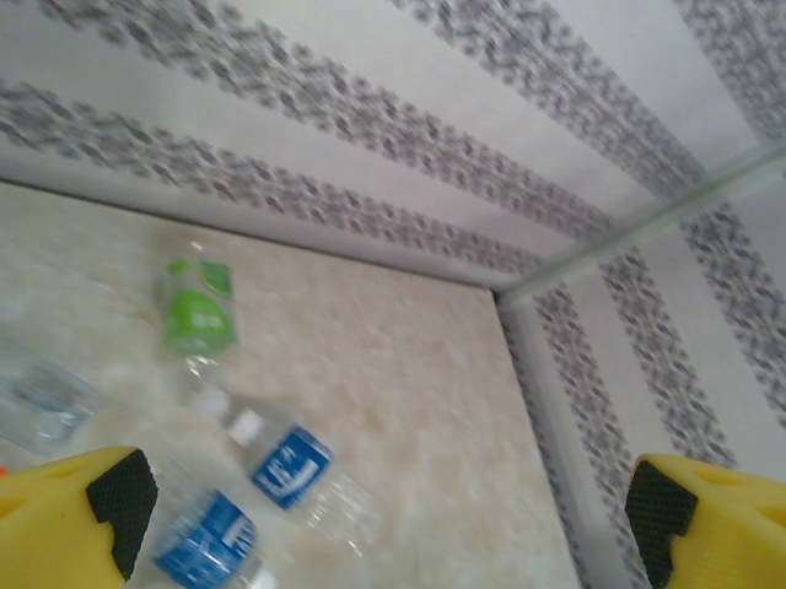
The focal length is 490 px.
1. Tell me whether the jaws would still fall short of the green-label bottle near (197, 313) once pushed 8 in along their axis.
Yes
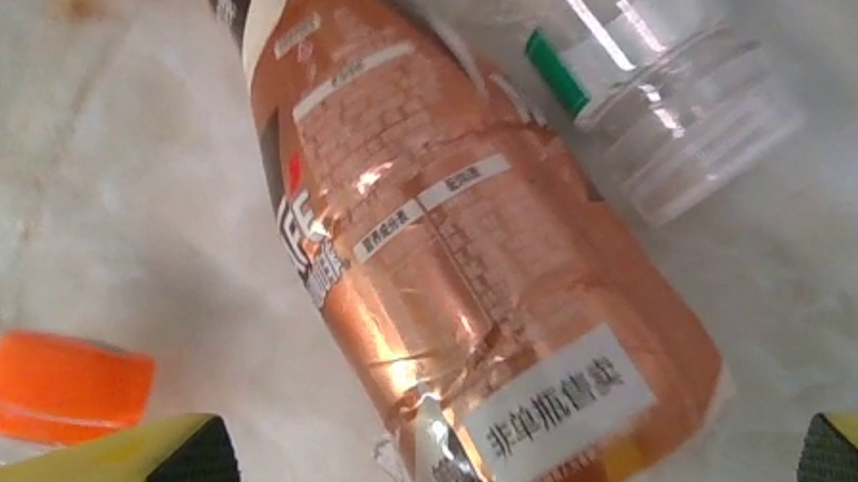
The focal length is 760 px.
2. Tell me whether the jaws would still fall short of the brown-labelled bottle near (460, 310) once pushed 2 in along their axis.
No
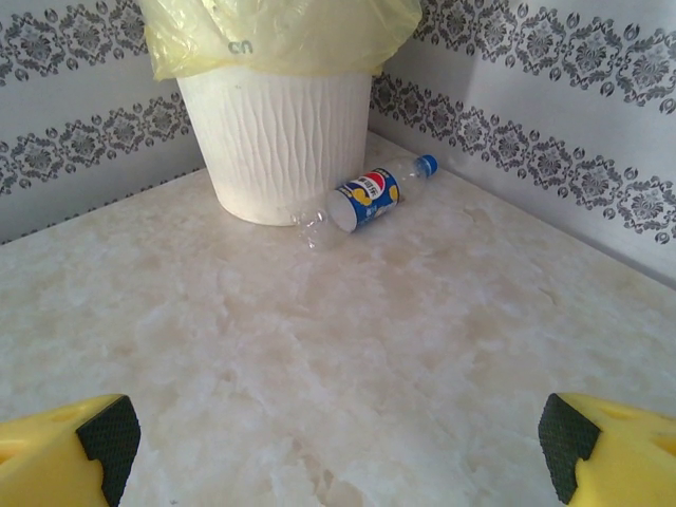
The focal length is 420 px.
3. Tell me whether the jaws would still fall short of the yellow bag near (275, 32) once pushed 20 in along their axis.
No
